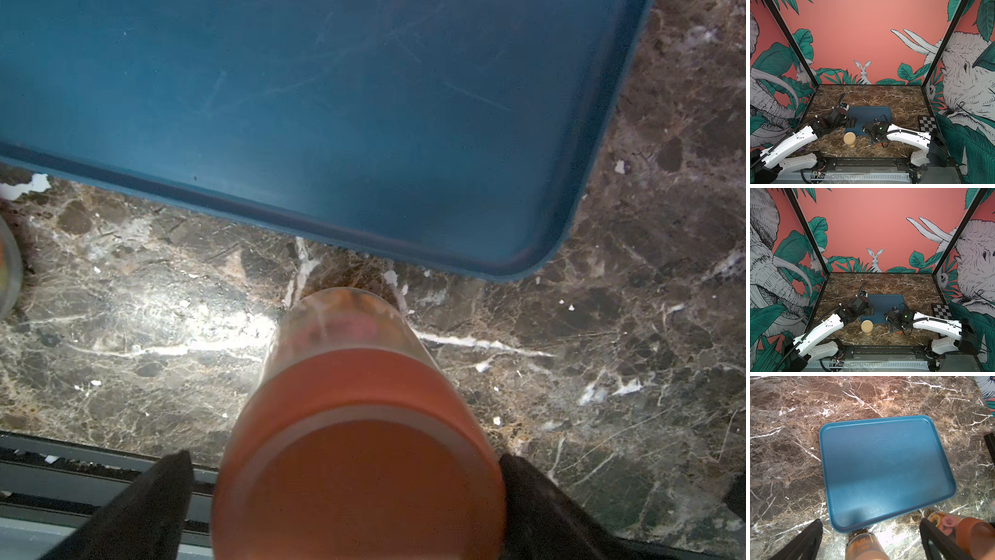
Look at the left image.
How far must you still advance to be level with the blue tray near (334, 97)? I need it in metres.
0.117 m
